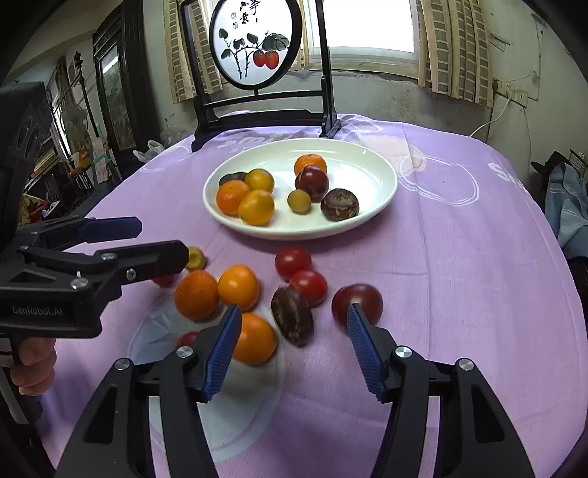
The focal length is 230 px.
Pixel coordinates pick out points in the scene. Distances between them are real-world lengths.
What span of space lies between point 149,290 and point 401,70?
113.2 cm

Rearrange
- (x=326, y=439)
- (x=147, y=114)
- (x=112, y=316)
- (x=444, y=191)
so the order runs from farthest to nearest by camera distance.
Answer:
(x=147, y=114) > (x=444, y=191) > (x=112, y=316) > (x=326, y=439)

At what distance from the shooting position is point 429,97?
2.322 feet

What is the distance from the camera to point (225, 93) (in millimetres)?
1018

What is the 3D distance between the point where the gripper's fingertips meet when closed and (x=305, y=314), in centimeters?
1.6

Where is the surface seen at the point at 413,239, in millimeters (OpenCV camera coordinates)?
(128, -12, 222)

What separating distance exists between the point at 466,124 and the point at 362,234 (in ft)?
3.379

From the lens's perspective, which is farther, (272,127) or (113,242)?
(272,127)

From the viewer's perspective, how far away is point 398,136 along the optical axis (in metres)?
0.399

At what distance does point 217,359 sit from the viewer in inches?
2.90

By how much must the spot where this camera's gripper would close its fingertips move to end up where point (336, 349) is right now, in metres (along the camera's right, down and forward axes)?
(0.030, 0.038, 0.029)

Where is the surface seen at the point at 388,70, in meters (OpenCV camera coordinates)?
(0.408, -0.790, 0.694)

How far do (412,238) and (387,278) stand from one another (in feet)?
0.209

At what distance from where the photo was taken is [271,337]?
0.147 meters

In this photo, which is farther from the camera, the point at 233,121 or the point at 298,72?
the point at 298,72

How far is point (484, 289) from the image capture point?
163 millimetres

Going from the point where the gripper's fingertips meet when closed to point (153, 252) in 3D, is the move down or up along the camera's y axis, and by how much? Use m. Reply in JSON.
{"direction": "up", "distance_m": 0.036}

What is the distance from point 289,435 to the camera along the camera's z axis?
0.115 metres

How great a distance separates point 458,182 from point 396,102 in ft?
2.627

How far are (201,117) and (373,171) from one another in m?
0.484

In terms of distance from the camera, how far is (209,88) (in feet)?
3.036

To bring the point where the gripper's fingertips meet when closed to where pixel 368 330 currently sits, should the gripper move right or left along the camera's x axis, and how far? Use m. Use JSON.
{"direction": "right", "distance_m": 0.030}

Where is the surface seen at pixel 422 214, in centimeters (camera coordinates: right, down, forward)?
(15.6, -4.5, 24.5)

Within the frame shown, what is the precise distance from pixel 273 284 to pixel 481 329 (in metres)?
0.198

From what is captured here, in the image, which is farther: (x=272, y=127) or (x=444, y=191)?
(x=272, y=127)

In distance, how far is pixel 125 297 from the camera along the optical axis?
20.8cm

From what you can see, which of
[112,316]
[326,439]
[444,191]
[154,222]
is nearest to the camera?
[326,439]
